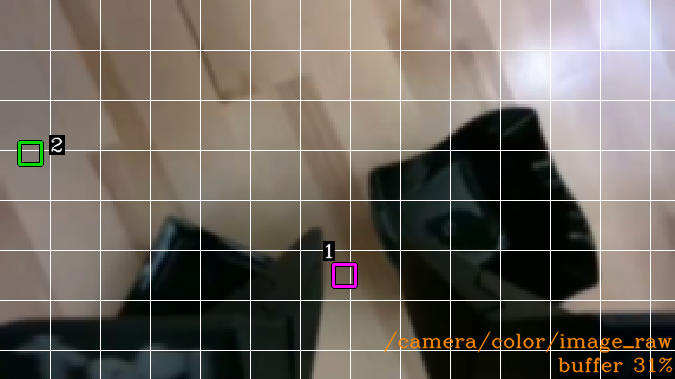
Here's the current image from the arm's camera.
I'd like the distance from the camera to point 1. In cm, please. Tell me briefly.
15.9 cm, roughly.
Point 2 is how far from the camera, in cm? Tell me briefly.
About 13.3 cm.
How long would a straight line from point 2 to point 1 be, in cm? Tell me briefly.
Best guess: 13.6 cm.
